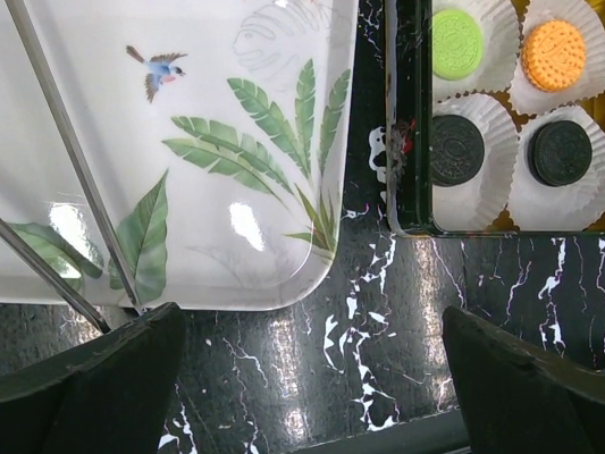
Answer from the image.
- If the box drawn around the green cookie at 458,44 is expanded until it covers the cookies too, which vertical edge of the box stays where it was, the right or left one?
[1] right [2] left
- 2
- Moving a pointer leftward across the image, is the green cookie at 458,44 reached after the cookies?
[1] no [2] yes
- 2
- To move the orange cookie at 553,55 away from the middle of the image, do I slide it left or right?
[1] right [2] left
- 1
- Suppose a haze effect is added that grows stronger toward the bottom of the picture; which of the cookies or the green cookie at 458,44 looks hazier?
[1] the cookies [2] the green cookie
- 1
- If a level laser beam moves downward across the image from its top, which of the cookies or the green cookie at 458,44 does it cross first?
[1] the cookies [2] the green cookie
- 2
